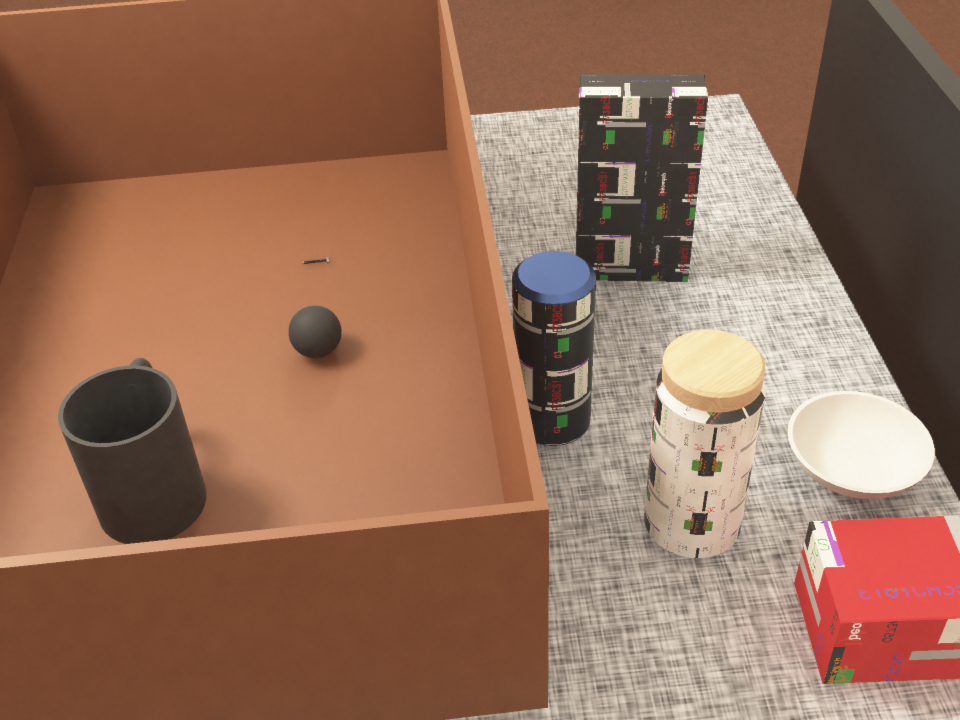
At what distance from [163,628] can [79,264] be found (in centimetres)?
49.7

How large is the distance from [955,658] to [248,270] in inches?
23.82

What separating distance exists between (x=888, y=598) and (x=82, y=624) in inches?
16.27

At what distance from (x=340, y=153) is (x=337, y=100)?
55mm

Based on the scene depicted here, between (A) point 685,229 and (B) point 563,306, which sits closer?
(B) point 563,306

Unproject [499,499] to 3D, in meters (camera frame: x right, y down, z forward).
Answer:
(0.013, 0.092, 0.733)

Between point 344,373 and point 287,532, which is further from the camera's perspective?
point 344,373

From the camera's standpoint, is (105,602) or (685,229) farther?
(685,229)

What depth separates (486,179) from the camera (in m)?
1.025

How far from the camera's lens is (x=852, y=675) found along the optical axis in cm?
62.0

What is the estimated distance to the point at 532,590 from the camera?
548mm

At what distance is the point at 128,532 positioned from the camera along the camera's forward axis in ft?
2.321

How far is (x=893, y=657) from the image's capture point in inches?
23.97

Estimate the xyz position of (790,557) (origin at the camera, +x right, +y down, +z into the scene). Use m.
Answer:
(0.193, 0.123, 0.692)

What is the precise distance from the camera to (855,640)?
0.597 m

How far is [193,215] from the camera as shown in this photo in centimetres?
99.4

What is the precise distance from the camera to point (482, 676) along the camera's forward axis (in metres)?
0.594
